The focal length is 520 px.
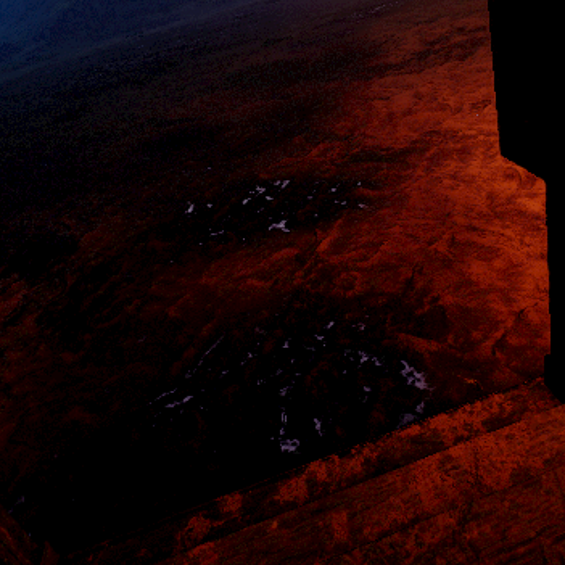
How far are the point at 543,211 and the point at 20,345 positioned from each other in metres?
2.80

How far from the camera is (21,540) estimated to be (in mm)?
1464

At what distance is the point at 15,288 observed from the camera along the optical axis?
11.3ft

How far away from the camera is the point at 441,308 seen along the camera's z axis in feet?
7.08

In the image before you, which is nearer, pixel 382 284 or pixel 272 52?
pixel 382 284

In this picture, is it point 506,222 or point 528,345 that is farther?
point 506,222

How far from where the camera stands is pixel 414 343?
203 cm

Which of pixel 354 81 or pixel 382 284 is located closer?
pixel 382 284

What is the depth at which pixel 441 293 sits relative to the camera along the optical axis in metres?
2.21

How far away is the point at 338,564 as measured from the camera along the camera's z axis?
1.01 m

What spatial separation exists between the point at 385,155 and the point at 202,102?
3.66 m

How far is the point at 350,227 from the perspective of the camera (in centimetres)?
291

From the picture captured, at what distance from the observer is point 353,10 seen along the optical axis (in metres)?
9.63

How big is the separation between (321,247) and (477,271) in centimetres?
85

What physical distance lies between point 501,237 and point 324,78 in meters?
4.14

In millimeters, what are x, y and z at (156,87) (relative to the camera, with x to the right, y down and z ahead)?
(-1969, -3122, 7998)

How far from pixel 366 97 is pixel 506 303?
11.0 feet

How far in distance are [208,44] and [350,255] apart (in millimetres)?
9989

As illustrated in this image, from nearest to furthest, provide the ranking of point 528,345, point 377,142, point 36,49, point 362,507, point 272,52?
point 362,507 < point 528,345 < point 377,142 < point 272,52 < point 36,49

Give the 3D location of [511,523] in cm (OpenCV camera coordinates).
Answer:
(42, 43, 97)

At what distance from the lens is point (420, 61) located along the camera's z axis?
17.4 ft

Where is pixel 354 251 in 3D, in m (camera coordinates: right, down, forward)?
(0.39, -0.17, 2.69)

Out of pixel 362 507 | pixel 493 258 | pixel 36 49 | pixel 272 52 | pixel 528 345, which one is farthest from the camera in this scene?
pixel 36 49
